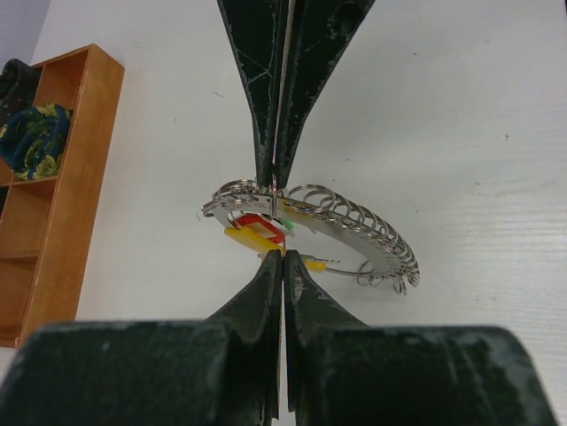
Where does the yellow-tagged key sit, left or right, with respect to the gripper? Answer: Left, judging by the image.
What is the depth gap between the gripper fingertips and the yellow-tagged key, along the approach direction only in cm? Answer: About 1.8 centimeters, forward only.
